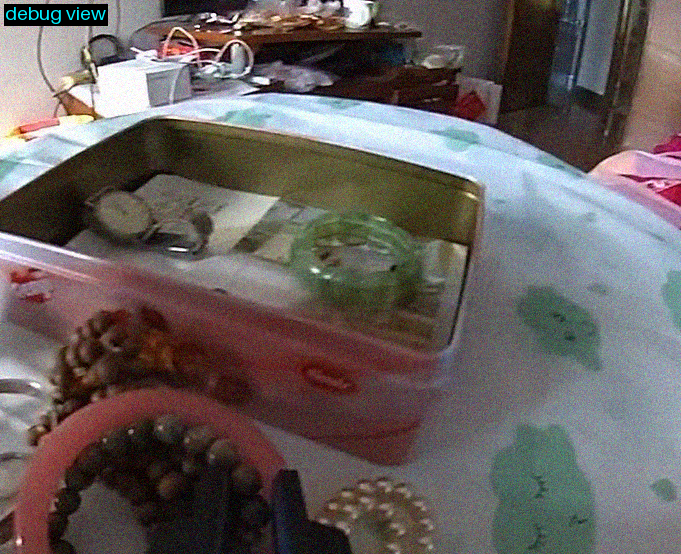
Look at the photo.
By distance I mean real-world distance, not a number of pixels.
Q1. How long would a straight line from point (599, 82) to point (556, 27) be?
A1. 1.218 metres

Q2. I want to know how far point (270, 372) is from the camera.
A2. 0.152 metres

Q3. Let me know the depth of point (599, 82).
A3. 4.202 metres

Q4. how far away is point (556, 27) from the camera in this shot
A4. 3.320 metres

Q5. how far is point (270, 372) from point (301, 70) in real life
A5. 1.472 metres

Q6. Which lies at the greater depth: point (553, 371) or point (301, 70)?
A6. point (301, 70)

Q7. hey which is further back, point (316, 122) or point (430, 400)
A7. point (316, 122)

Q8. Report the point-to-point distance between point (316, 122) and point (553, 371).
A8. 0.292 metres

